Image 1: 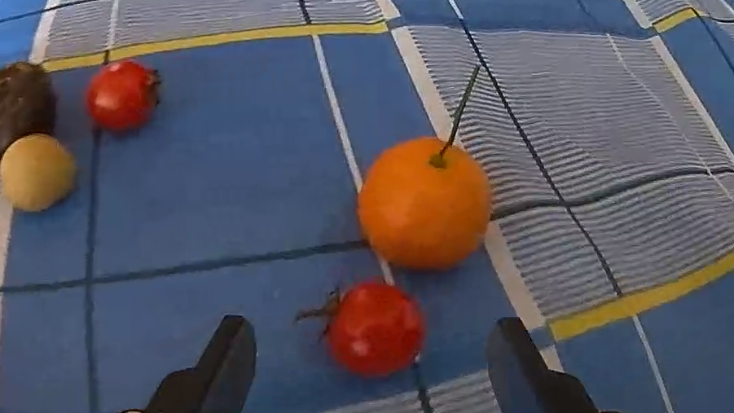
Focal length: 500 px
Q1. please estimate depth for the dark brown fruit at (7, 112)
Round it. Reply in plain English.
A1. From where the picture was taken, the dark brown fruit at (7, 112) is about 0.15 m away.

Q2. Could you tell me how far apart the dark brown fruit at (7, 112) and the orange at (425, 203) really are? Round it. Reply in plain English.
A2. The distance separating the dark brown fruit at (7, 112) and the orange at (425, 203) is roughly 0.15 m.

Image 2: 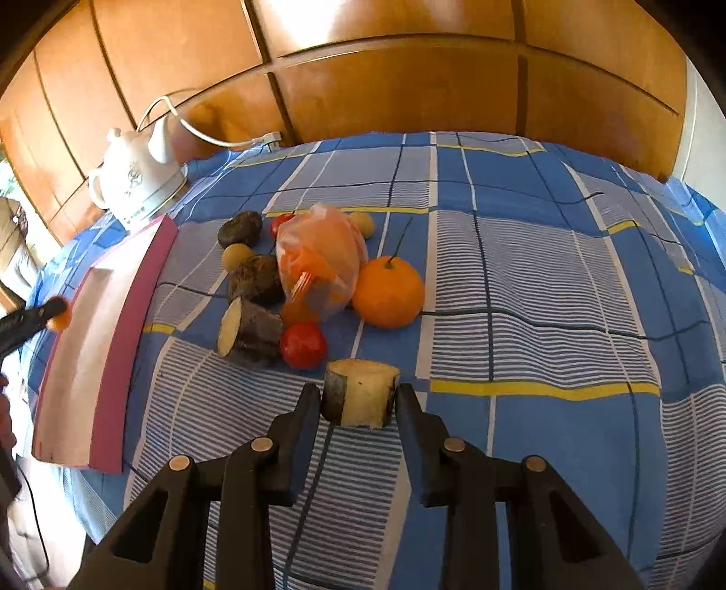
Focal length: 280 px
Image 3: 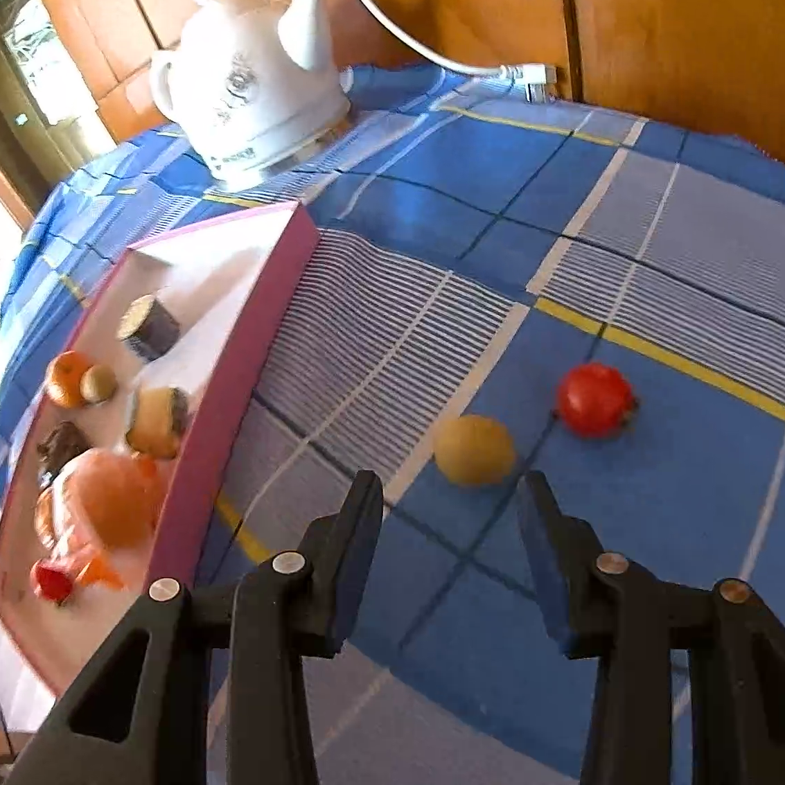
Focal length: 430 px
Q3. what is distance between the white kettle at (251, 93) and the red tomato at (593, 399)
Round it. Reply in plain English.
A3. The Euclidean distance from the white kettle at (251, 93) to the red tomato at (593, 399) measures 0.32 m.

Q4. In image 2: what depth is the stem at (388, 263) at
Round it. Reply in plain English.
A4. The camera depth at the stem at (388, 263) is 0.15 m.

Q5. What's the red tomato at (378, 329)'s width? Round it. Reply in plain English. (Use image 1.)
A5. The physical width of the red tomato at (378, 329) comes out to 0.03 m.

